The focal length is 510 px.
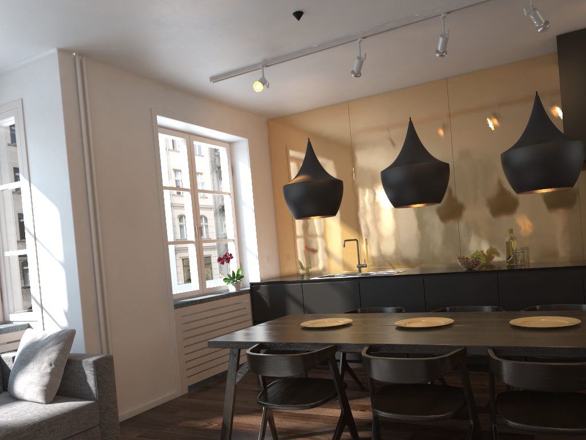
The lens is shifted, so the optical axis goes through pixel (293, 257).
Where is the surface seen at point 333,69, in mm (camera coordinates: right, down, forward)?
(367, -1695, 4543)

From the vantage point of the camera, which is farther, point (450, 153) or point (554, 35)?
point (450, 153)

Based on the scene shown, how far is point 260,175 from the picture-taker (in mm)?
5910

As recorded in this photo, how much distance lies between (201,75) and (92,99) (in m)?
0.98

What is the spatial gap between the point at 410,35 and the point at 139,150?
2.38 m

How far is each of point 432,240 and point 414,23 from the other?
2.27 meters

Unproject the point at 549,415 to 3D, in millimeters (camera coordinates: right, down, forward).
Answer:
(1120, 686, 2214)

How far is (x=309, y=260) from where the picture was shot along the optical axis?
595cm

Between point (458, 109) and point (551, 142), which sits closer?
point (551, 142)

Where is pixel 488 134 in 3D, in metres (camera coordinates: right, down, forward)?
(1.90, -1.20, 4.92)

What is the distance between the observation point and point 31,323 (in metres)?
3.97

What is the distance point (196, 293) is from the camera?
514 centimetres

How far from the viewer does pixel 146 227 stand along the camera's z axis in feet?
14.1

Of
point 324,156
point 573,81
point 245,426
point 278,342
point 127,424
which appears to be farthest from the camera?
point 324,156

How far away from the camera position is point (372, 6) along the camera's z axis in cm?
339

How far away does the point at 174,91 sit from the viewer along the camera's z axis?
4703 mm

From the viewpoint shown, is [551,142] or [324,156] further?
[324,156]

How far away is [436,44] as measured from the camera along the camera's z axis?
13.7 ft

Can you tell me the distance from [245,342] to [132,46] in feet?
7.64

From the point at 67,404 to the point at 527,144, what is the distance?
294 cm

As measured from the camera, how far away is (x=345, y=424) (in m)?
2.80

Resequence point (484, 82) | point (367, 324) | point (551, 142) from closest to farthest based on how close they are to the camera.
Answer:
point (551, 142) < point (367, 324) < point (484, 82)

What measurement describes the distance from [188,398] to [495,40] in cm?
397
